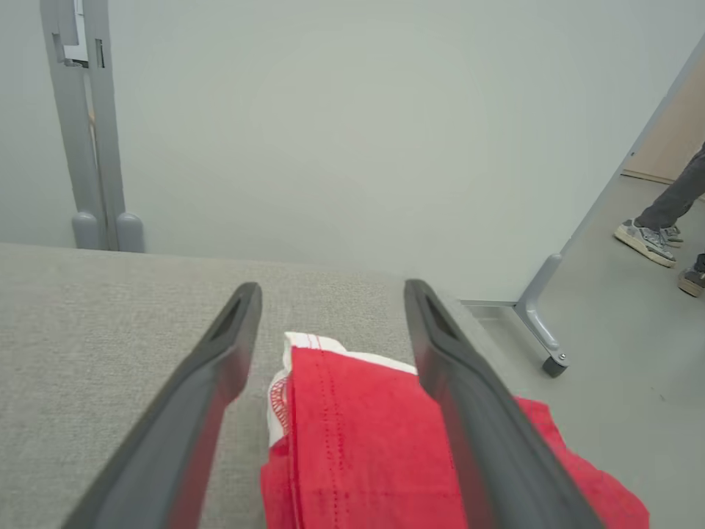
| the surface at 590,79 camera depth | 68.9cm. |
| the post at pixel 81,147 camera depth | 51.1cm. |
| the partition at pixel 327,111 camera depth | 59.0cm. |
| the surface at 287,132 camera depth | 59.1cm. |
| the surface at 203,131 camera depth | 55.2cm. |
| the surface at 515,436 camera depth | 6.4cm. |
